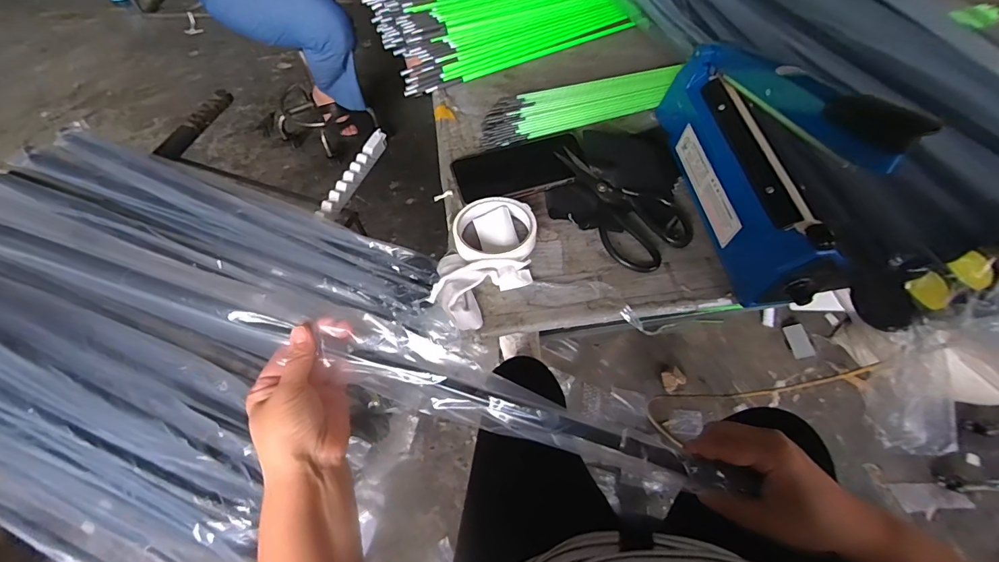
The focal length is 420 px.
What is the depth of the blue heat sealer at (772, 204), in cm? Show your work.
Edge pixels: (875, 96), (743, 306)
True span ~ 24.8 cm
Apparent span = sqrt((875 - 743)**2 + (306 - 96)**2) = 248 px
Depth = focal length * true span / apparent span = 420 * 24.8 / 248 = 42.0 cm
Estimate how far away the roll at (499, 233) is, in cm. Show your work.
Edge pixels: (451, 228), (537, 228)
True span ~ 9.2 cm
Apparent span = 537 - 451 = 86 px
Depth = focal length * true span / apparent span = 420 * 9.2 / 86 = 44.9 cm
